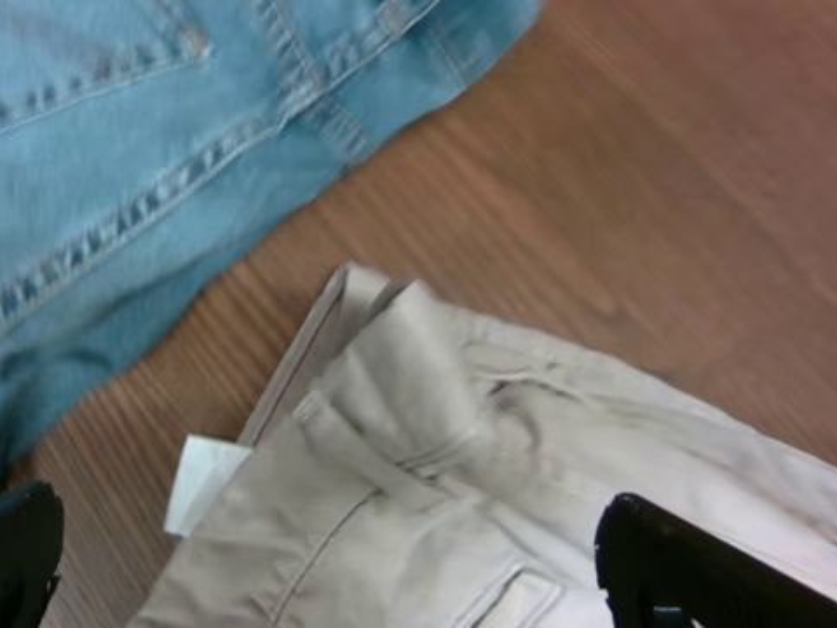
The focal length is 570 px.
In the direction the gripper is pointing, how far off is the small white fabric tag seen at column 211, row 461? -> It's 0.099 meters.
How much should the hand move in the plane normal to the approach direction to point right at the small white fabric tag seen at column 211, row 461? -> It's 0.047 meters left and 0.074 meters down in the gripper's frame.
